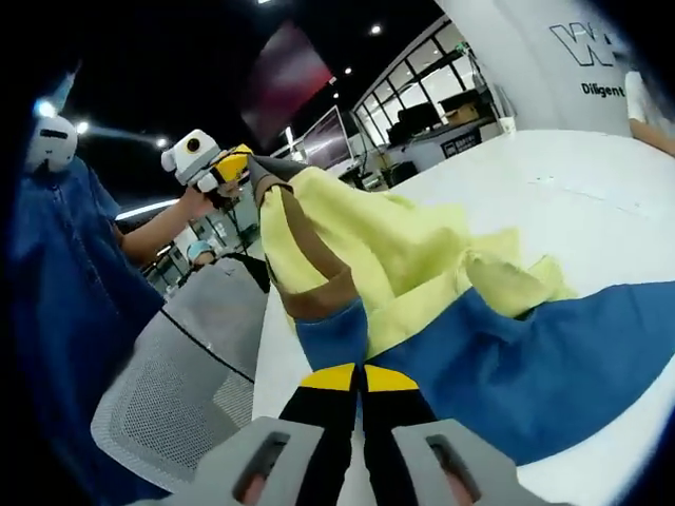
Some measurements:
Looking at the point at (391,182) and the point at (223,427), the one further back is the point at (391,182).
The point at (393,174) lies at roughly 98.1 inches from the camera.
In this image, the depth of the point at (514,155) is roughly 18.3 inches.
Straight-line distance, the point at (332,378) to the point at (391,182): 109.0 inches.
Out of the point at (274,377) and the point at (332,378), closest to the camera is the point at (332,378).
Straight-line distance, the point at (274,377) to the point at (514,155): 30.4 inches.
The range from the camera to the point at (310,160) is 39.1 inches.
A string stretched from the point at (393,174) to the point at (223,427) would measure 107.1 inches.
